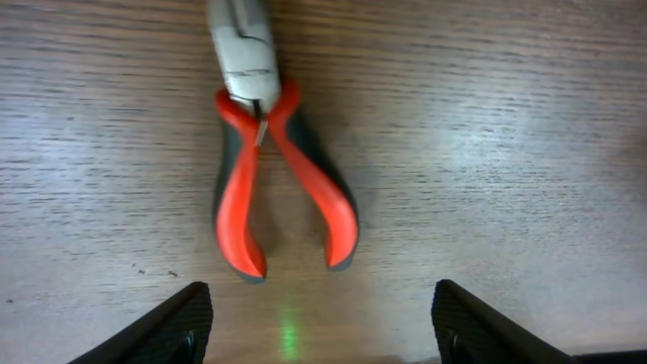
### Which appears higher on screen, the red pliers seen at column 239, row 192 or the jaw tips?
the red pliers seen at column 239, row 192

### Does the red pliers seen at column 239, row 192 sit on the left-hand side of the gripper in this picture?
yes

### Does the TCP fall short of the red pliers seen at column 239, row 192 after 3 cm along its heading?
no

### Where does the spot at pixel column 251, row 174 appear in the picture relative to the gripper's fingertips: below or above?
above

